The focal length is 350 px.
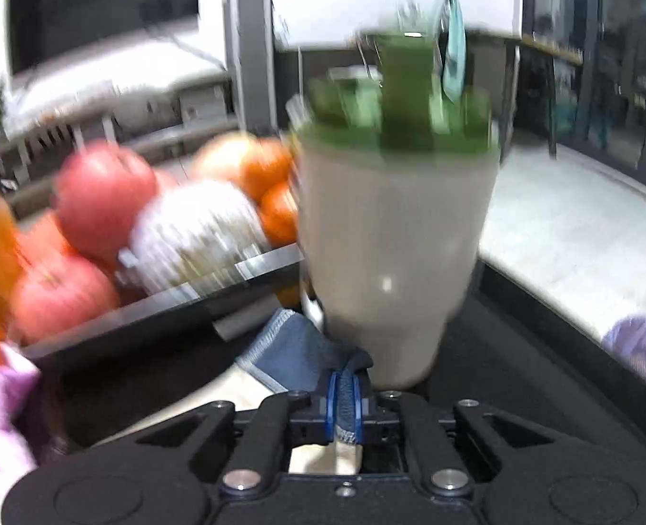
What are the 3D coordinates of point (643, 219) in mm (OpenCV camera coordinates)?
(1616, -272, 1262)

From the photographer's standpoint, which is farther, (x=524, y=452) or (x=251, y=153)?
(x=251, y=153)

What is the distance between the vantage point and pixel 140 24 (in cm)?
157.4

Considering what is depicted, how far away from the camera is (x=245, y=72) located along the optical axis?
1.892 meters

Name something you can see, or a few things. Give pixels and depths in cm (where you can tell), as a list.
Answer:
- green lid [408, 119]
- blue-grey cuff [303, 353]
- dark tabletop [531, 384]: 16.9 cm

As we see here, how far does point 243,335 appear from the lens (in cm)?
21.1

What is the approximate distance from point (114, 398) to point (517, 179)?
180.2 cm

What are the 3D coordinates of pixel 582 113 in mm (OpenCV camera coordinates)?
(1854, -1160, 1939)

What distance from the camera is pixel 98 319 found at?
0.168 meters

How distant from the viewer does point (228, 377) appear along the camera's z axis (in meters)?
0.186

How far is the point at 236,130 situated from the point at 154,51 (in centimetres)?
77.2

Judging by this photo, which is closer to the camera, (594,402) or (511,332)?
(594,402)

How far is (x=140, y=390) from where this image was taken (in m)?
0.177

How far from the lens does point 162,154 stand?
6.467ft

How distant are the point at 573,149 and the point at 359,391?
2.780m

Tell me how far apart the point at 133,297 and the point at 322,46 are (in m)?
2.050

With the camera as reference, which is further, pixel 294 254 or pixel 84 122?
pixel 84 122

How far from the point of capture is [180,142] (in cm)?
199.1
